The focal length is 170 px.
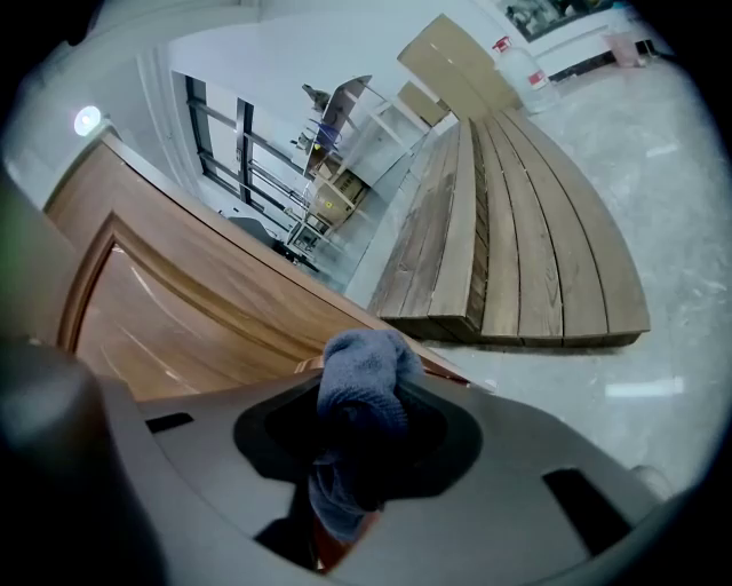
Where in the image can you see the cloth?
[358,389]

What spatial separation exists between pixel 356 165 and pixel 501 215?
204.2 cm

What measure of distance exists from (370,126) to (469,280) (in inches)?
70.60

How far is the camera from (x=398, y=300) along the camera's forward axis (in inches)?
18.92

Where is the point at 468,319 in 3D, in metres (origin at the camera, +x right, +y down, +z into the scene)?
(0.215, 0.067, 0.316)

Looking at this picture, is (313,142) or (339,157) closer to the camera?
(313,142)

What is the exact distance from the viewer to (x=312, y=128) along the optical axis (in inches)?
45.48

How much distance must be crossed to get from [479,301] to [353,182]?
7.329 ft

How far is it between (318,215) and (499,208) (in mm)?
2183

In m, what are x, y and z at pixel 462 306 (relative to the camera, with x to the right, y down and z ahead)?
(0.195, 0.038, 0.308)

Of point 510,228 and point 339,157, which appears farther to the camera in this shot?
point 339,157

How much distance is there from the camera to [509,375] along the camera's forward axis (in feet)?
0.986

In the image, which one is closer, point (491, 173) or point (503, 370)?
point (503, 370)

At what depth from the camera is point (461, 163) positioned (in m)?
0.619

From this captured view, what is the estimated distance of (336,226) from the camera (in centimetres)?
225.9

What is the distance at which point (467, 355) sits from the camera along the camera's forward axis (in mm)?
416

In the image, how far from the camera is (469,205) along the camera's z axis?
1.453 feet

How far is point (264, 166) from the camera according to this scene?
3030 millimetres
